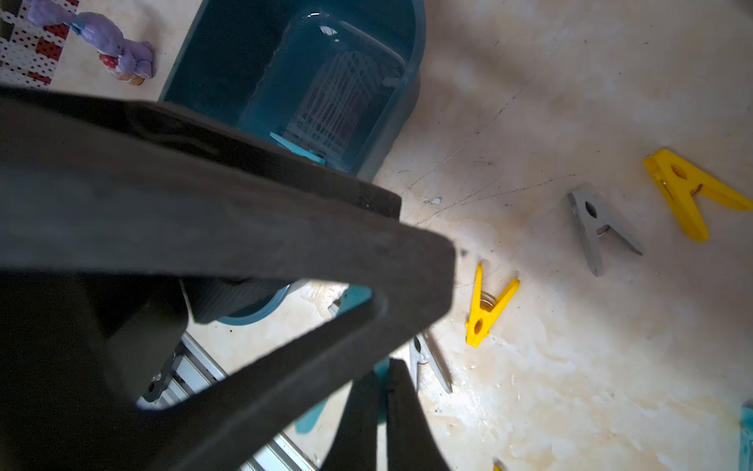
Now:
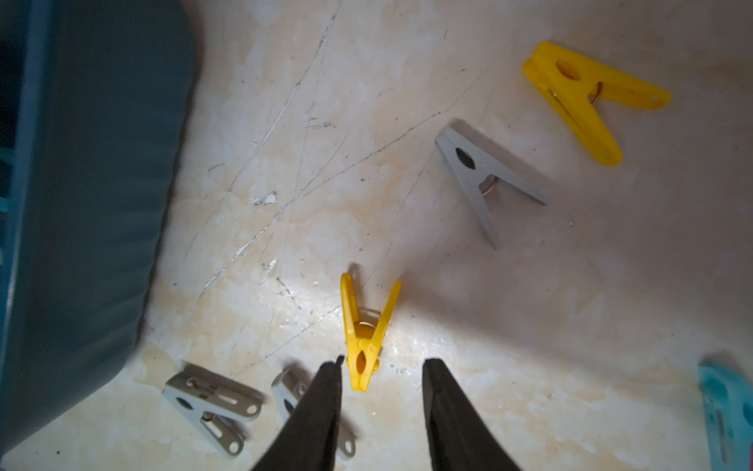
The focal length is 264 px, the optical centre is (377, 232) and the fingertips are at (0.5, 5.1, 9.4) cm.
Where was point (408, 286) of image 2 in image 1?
[521, 285]
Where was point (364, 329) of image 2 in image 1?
[485, 305]
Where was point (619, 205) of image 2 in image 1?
[698, 269]
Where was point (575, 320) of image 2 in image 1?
[646, 343]
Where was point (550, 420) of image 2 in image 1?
[609, 413]
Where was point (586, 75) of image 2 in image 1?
[691, 177]
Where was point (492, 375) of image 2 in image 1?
[570, 366]
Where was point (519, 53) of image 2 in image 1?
[642, 150]
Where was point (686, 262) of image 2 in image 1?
[747, 325]
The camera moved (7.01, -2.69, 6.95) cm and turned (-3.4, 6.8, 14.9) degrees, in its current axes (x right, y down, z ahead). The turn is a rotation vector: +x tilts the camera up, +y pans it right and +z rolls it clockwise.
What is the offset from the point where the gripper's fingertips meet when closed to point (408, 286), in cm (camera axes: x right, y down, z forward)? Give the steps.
Match in image 1: (521, 285)
Lens distortion: small
With the camera's turn undone = (521, 285) rotated by (3.4, -6.8, -14.9) degrees = (488, 234)
Disparity in x = 488 − 408 = 80 px
Pixels from centre = 488 − 377 = 111 px
Depth = (focal length × move right − pixels from centre × move ahead) ÷ disparity = (264 × 7.01 − 111 × 6.95) ÷ 80 = (1850.64 − 771.45) ÷ 80 = 1079.19 ÷ 80 = 13.5 cm
Right of the camera ≈ 1.6 cm
Down from the camera ≈ 2.6 cm
Offset = (right, down, depth) − fingertips = (1.6, 2.6, 13.5) − (0.5, 5.1, 9.4) = (1.1, -2.5, 4.1) cm
Between the fingers? no
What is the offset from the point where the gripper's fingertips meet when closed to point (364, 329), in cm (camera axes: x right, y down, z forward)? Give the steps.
Match in image 1: (485, 305)
Lens distortion: small
With the camera's turn undone = (485, 305) rotated by (3.4, -6.8, -14.9) degrees = (461, 261)
Disparity in x = 461 − 364 = 97 px
Pixels from centre = 461 − 377 = 84 px
Depth = (focal length × move right − pixels from centre × move ahead) ÷ disparity = (264 × 7.01 − 84 × 6.95) ÷ 97 = (1850.64 − 583.8) ÷ 97 = 1266.84 ÷ 97 = 13.1 cm
Right of the camera ≈ -0.6 cm
Down from the camera ≈ 4.5 cm
Offset = (right, down, depth) − fingertips = (-0.6, 4.5, 13.1) − (0.5, 5.1, 9.4) = (-1.1, -0.6, 3.7) cm
Between the fingers? no
